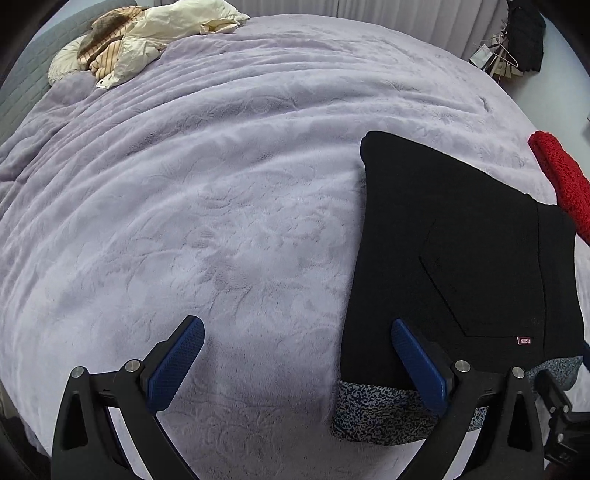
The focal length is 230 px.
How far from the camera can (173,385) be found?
7.1cm

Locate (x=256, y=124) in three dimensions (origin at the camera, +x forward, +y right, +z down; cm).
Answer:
(21.1, -4.2, -13.2)

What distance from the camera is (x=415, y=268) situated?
5.00 inches

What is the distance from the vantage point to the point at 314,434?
103mm

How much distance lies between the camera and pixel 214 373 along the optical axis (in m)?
0.118

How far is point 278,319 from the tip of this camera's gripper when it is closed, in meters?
0.014

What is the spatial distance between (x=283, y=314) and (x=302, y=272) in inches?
1.18

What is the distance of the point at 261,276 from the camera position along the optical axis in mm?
147

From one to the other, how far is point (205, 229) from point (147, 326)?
0.084 metres

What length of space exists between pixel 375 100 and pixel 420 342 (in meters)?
0.302

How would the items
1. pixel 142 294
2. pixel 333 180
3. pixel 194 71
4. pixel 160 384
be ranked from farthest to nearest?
pixel 194 71, pixel 333 180, pixel 142 294, pixel 160 384

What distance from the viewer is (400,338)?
10.0 centimetres

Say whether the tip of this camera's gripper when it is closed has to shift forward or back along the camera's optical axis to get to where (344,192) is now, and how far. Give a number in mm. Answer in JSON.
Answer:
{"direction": "forward", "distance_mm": 46}

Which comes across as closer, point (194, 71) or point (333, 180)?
point (333, 180)

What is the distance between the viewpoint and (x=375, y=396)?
0.310ft

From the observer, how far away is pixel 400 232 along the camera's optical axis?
13.5 centimetres

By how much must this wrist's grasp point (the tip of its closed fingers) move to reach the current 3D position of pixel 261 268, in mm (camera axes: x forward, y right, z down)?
(18, -23, -24)

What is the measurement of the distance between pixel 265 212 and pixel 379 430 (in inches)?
6.37

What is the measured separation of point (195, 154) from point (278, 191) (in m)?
0.097

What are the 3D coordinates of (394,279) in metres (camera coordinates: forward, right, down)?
(0.127, 0.058, 0.017)

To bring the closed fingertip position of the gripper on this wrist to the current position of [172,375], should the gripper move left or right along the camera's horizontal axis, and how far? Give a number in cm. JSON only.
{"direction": "left", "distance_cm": 5.0}

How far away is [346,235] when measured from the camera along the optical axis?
161 millimetres

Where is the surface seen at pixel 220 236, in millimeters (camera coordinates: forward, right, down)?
(159, -55, -11)

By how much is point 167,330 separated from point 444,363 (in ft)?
0.507

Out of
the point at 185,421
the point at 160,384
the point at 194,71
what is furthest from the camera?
the point at 194,71

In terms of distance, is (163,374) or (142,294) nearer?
(163,374)

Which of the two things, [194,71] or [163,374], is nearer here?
[163,374]
